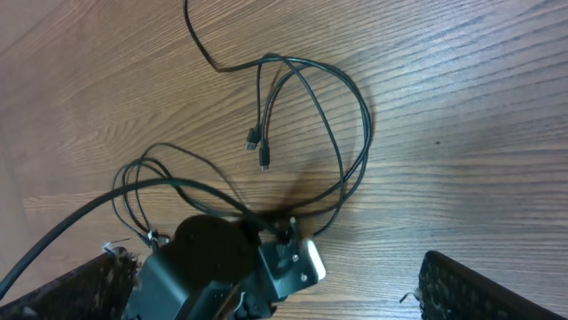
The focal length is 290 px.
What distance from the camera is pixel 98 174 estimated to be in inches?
23.47

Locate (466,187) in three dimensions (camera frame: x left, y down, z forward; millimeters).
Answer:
(-178, 27, 276)

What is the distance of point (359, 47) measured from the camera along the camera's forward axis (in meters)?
0.303

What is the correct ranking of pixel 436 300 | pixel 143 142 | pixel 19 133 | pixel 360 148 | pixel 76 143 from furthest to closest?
pixel 19 133
pixel 76 143
pixel 143 142
pixel 360 148
pixel 436 300

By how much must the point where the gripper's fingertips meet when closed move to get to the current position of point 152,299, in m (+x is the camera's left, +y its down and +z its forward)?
(0.078, 0.050, 0.078)

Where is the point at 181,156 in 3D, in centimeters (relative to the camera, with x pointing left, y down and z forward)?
(16.1, -0.4, 46.4)

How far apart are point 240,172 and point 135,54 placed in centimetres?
27.7

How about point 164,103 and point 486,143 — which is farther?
point 164,103

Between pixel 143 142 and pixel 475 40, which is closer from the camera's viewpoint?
pixel 475 40

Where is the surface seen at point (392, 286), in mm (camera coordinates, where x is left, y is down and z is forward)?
(-127, 146, 328)

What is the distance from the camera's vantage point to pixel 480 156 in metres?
0.266

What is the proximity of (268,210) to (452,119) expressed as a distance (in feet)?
0.800

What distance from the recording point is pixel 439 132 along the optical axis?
0.280 meters

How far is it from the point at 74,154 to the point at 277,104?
53.3cm

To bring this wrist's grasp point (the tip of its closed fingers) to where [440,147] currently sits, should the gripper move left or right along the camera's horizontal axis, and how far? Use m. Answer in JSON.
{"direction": "right", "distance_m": 0.156}

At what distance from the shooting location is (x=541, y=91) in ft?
0.781

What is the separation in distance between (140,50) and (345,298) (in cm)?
48.5

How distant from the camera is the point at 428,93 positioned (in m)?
0.279

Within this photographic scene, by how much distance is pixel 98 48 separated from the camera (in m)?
0.526

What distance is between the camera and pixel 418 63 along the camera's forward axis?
27.9cm

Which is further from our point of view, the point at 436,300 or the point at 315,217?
the point at 315,217

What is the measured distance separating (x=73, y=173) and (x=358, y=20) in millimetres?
682

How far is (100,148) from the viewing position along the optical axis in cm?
57.7

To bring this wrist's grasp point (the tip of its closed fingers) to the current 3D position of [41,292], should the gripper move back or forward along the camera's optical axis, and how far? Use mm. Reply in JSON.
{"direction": "back", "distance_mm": 31}

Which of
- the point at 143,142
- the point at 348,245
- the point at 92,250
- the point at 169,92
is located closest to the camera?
the point at 348,245

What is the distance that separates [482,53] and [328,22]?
5.96 inches

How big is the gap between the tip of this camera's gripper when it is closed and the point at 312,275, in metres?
0.191
